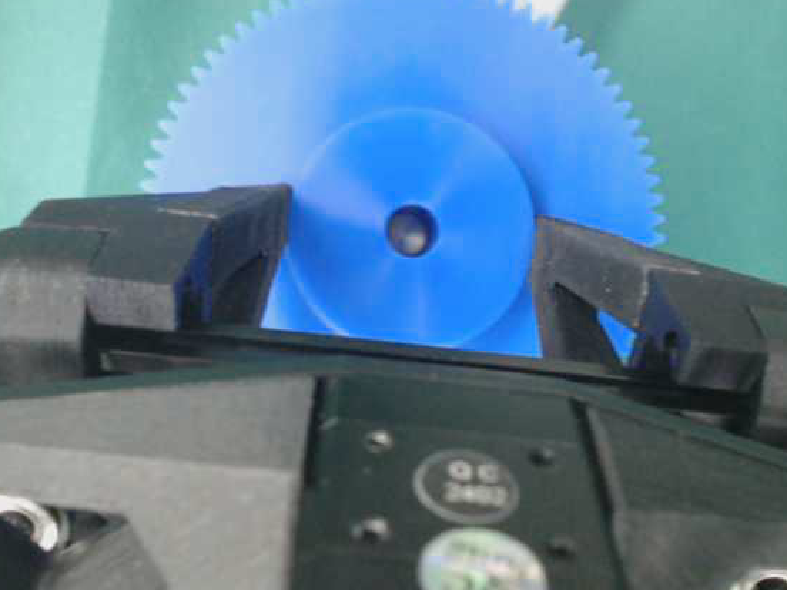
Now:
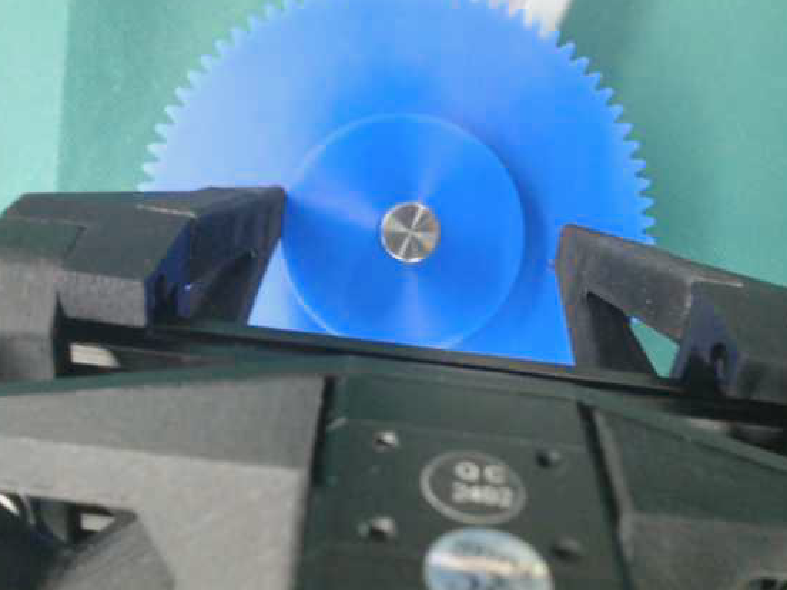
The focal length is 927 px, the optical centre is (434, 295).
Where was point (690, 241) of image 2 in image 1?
hidden
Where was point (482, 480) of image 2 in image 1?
moved
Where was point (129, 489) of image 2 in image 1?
moved
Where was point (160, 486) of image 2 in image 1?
moved
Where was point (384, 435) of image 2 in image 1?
moved
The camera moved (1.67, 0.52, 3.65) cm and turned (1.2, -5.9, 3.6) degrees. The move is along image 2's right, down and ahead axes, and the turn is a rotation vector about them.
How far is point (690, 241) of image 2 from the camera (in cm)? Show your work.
Same point in image 1: hidden, so can't triangulate
Estimated depth ≈ 26.4 cm
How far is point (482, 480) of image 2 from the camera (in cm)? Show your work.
Same point in image 1: it moved, so can't triangulate
Estimated depth ≈ 8.3 cm
